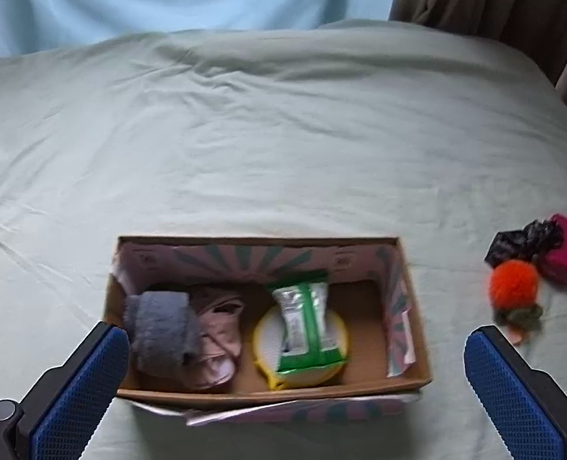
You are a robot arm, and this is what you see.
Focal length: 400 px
Along the camera's viewing axis, the spot at (275,201) is 565 millimetres out.
When the green wipes pack at pixel (302,329) and the black patterned cloth at pixel (522,239) are compared by distance to the camera, the closer is the green wipes pack.
The picture puts the magenta pouch at pixel (564,248) at a depth of 487 millimetres.
The magenta pouch at pixel (564,248) lies at a distance from the green wipes pack at pixel (302,329) of about 413 millimetres.
Weighing the cardboard box at pixel (412,336) against the orange pompom toy at pixel (512,284) for camera distance, the nearer is the cardboard box.
The additional distance from the camera to the pale green bed at pixel (234,142), beyond the spot at (455,376), is 189 millimetres.
Seen from the camera, the spot at (337,9) lies at a depth of 996 millimetres.
The straight-line distance between the pale green bed at pixel (234,142) and the black patterned cloth at pixel (522,239) is 465 millimetres.
